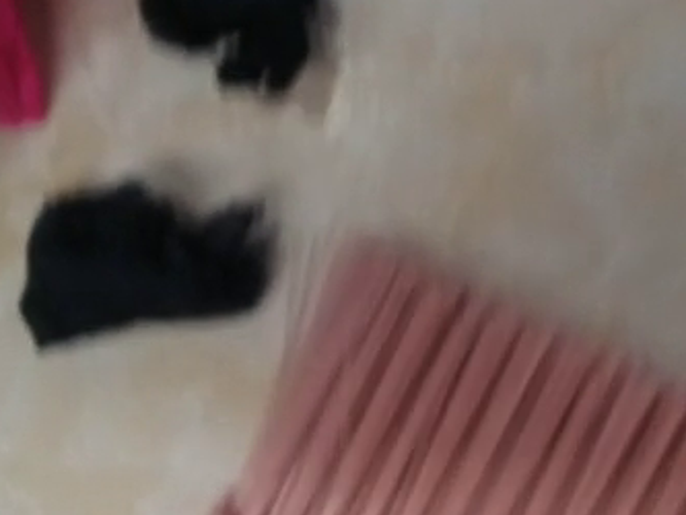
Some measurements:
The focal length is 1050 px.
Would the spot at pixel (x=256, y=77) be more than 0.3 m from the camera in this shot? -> No
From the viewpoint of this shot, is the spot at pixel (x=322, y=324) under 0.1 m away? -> No
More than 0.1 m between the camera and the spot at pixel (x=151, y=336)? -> Yes
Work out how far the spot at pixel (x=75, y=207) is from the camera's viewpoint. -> Approximately 0.21 m
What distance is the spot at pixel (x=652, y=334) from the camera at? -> Approximately 0.19 m
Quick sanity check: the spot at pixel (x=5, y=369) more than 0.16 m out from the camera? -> Yes
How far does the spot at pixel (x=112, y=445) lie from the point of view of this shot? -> Approximately 0.22 m
